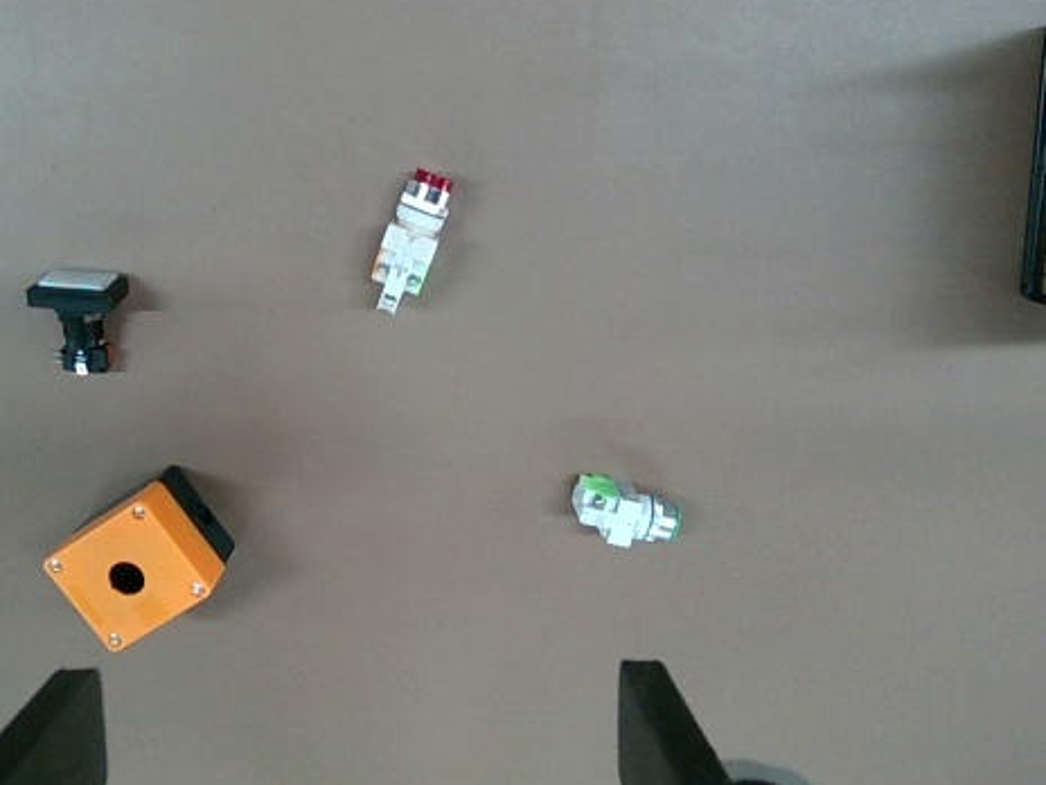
would the orange box be more than 40 millimetres across

yes

Could you estimate how far the orange box is from the camera? In mm, please. No need to be exact. Say it as you would aloud.

five hundred nine millimetres

